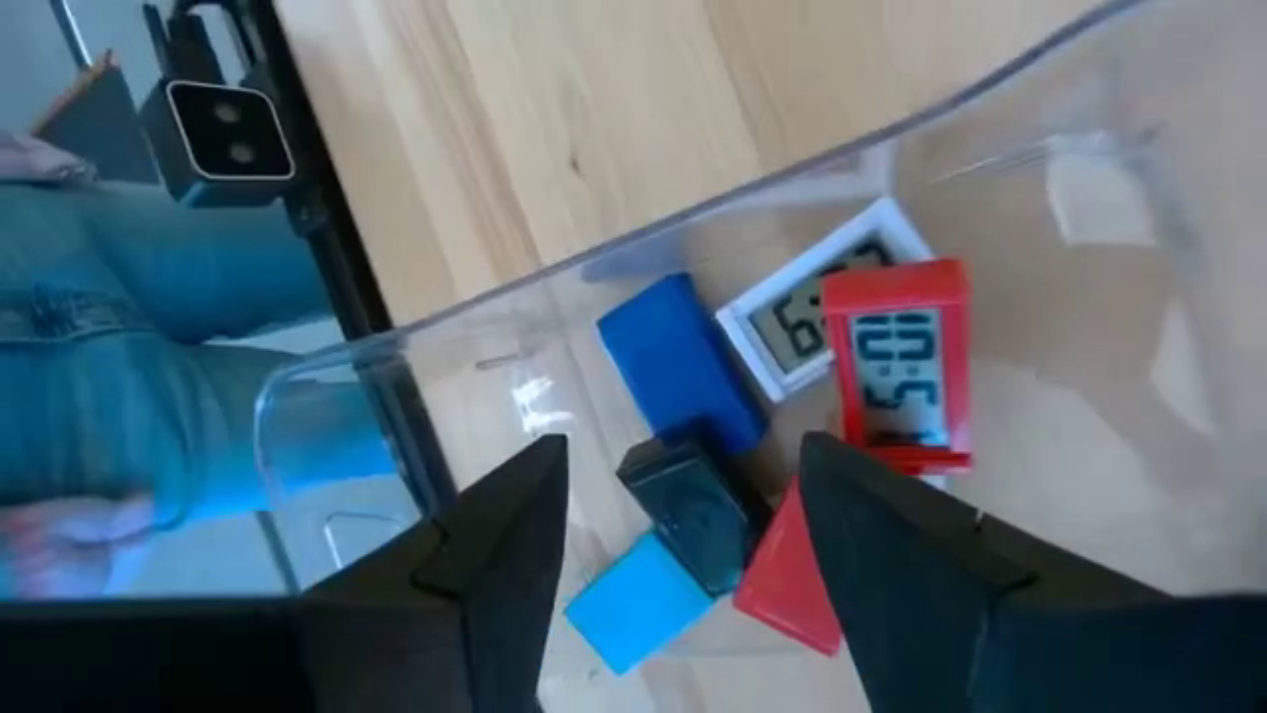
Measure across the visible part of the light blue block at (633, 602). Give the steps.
Physical span: about 3.6 cm
Endpoints: (605, 570), (669, 643)
Apparent span = sqrt((669 - 605)^2 + (643 - 570)^2) = 97 px
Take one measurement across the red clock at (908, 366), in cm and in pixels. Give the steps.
Physical span: about 3.3 cm
Endpoints: (837, 367), (967, 366)
Apparent span = sqrt((967 - 837)^2 + (367 - 366)^2) = 130 px
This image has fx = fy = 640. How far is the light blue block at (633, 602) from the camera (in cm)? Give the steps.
Distance from the camera = focal length * physical span / apparent span = 640 * 3.6 / 97 = 23.8 cm
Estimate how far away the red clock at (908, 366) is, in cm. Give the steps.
Distance from the camera = focal length * physical span / apparent span = 640 * 3.3 / 130 = 16.2 cm
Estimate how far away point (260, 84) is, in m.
0.300
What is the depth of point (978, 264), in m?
0.188
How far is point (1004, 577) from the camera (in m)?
0.060
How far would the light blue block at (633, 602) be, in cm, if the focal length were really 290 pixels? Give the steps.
Distance from the camera = focal length * physical span / apparent span = 290 * 3.6 / 97 = 10.8 cm
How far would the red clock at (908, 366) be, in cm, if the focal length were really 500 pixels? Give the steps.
Distance from the camera = focal length * physical span / apparent span = 500 * 3.3 / 130 = 12.7 cm
